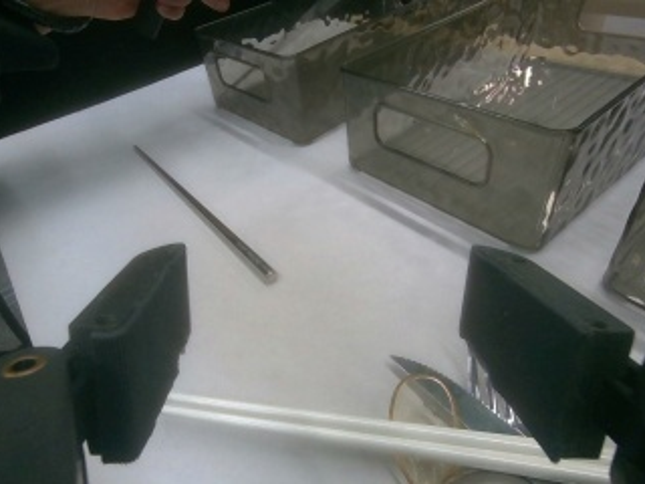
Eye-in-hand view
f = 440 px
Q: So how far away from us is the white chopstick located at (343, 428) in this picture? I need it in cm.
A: 18.7 centimeters
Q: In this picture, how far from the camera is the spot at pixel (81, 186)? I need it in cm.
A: 36.3 centimeters
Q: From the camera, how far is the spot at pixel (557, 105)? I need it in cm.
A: 37.7 centimeters
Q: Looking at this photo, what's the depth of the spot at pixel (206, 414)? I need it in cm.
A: 19.7 centimeters
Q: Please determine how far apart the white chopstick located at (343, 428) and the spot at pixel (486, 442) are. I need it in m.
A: 0.056 meters
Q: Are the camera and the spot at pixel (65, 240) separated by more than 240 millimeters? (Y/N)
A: Y
